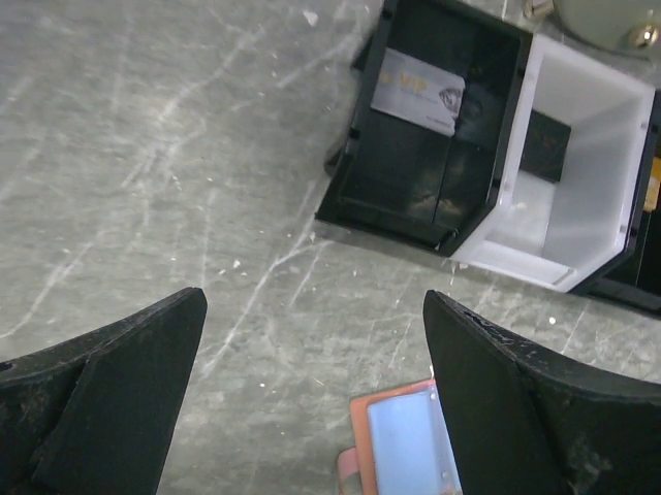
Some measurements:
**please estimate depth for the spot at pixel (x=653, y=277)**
42.0 centimetres.

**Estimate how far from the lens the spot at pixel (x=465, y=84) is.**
36.9 centimetres.

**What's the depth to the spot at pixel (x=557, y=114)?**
38.3 centimetres.

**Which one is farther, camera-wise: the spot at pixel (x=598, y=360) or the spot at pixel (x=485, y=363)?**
The spot at pixel (x=598, y=360).

